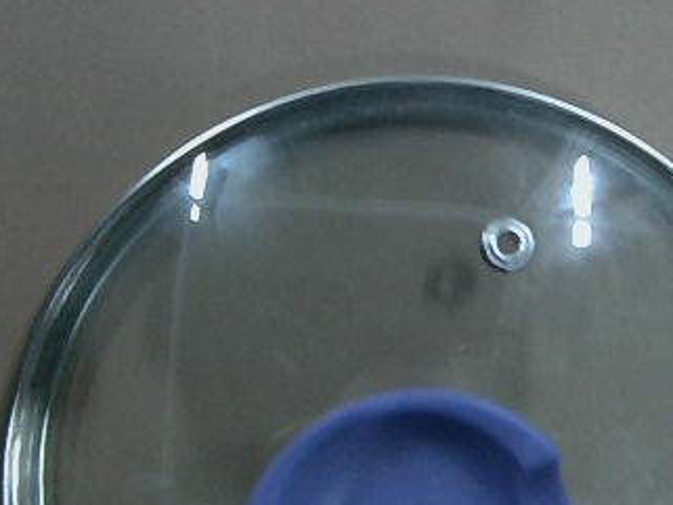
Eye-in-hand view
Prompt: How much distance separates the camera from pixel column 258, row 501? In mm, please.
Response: 163

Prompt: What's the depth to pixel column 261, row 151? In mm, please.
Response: 211

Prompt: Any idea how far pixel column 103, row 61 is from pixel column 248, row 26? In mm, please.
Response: 32

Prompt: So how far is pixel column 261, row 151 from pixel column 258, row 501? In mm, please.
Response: 78

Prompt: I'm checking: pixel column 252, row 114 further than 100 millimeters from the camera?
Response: yes

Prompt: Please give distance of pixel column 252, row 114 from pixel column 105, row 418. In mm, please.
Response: 73

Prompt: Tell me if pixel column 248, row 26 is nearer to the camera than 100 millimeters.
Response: no

